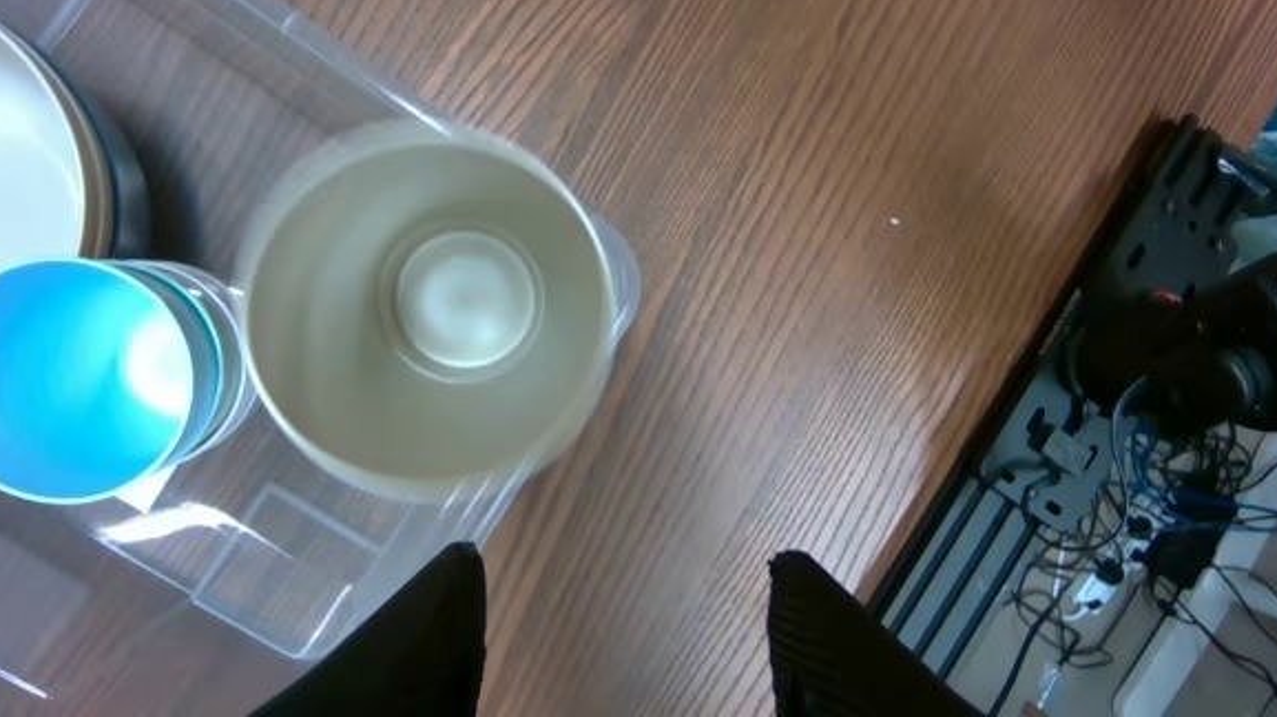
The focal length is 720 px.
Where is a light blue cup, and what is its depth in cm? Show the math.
Pixel: (76, 361)
Opposite edges: (60, 262), (88, 501)
Size in pixels = √((88 - 60)² + (501 - 262)²) = 241 px
True size ≈ 7.8 cm
Distance from the camera = focal length × true size / size in pixels = 720 × 7.8 / 241 = 23.3 cm
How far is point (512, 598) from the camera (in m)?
0.39
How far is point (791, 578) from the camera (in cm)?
8.8
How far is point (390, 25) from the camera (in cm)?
37.2
